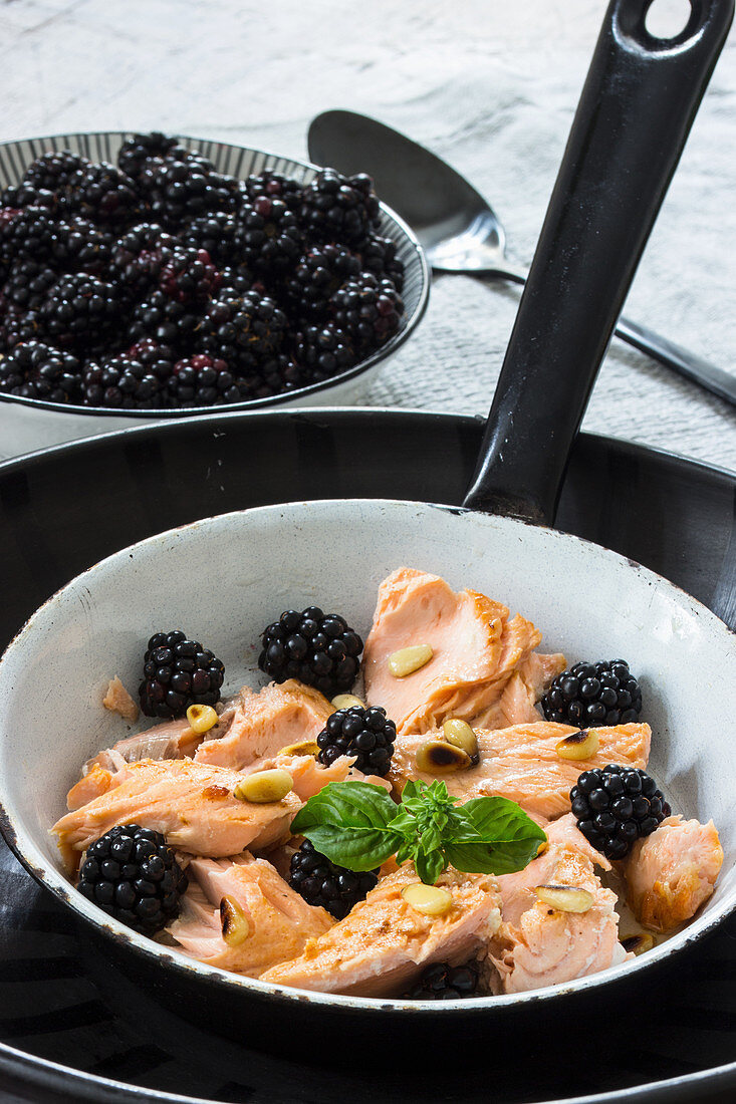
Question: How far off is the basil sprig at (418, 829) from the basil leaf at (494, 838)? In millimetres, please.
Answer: I get 18mm.

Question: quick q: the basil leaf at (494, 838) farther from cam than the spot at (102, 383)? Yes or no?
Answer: No

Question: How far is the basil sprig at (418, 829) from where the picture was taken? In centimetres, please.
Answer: Maybe 40.3cm.

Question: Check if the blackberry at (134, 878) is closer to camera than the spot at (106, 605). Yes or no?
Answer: Yes

